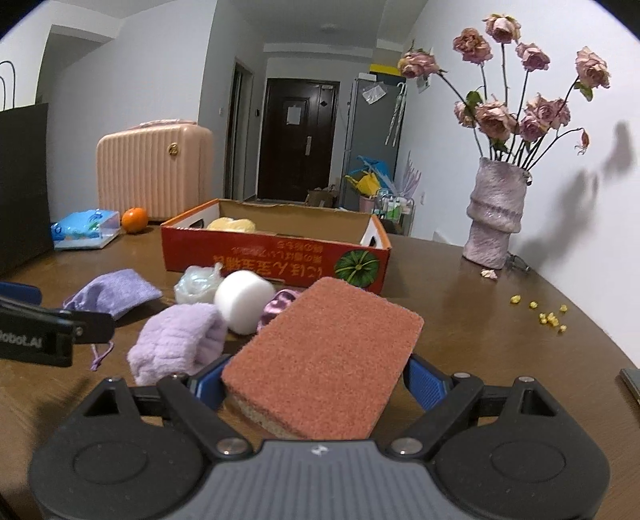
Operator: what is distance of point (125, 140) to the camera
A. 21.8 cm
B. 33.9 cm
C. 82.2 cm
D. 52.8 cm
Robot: D
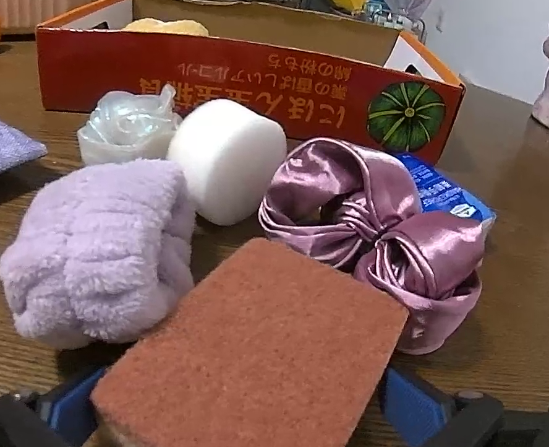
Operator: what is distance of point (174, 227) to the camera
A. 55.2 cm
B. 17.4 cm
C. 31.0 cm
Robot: B
